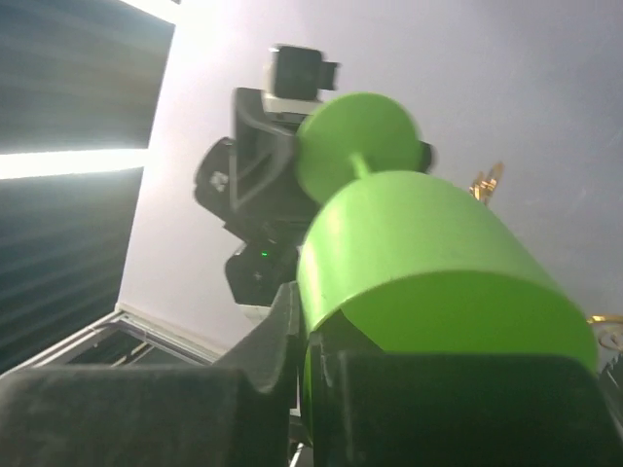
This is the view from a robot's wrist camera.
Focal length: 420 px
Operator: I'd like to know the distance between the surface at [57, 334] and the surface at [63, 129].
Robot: Approximately 1.32 meters.
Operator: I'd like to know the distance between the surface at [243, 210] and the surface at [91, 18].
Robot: Approximately 2.38 meters.
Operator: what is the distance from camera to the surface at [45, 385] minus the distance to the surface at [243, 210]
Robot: Approximately -0.25 meters.
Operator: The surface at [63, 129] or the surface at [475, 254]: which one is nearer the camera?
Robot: The surface at [475, 254].
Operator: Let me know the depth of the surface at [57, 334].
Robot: Approximately 2.68 meters.
